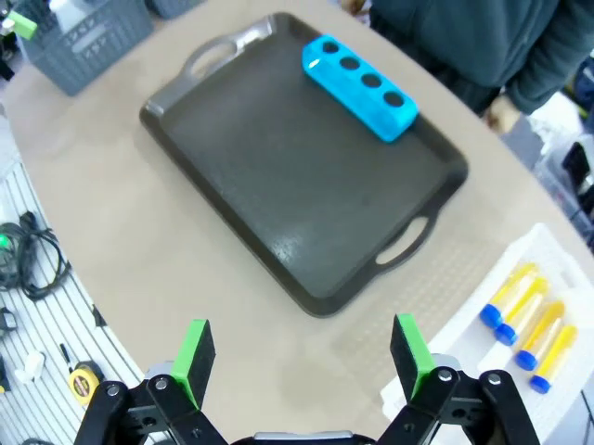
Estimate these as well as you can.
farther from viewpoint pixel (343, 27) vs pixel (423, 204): pixel (343, 27)
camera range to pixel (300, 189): 42.1cm
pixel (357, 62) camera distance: 40.1cm
